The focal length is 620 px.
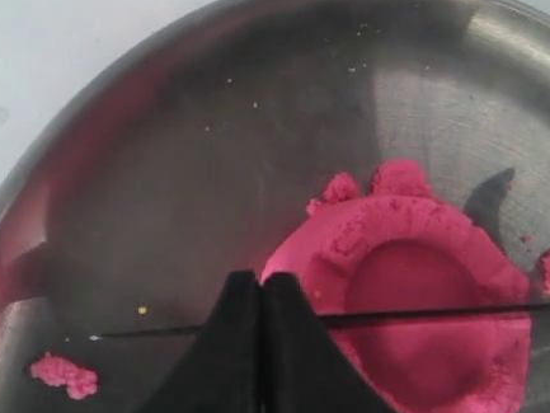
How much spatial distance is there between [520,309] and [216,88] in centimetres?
9.7

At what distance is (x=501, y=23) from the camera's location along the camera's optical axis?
204 millimetres

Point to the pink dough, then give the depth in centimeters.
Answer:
(421, 372), 15.4 centimeters

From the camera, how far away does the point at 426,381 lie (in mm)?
153

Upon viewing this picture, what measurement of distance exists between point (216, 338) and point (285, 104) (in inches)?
3.99

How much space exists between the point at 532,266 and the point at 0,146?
0.16m

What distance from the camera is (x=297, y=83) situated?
18.3cm

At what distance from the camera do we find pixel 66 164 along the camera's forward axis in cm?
14.9

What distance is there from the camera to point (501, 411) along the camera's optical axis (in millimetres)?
154

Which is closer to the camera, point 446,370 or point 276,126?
point 446,370

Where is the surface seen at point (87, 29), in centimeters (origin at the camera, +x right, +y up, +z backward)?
(-5.0, 4.7, -16.1)

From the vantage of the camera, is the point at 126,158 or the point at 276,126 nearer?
the point at 126,158

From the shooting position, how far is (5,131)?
150mm

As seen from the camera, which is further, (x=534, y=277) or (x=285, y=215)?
(x=534, y=277)

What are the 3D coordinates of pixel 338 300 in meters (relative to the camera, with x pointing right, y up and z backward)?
(0.015, -0.022, -0.150)

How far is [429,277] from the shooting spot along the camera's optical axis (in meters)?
0.16

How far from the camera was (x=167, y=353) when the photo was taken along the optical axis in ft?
0.51

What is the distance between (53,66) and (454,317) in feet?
0.39
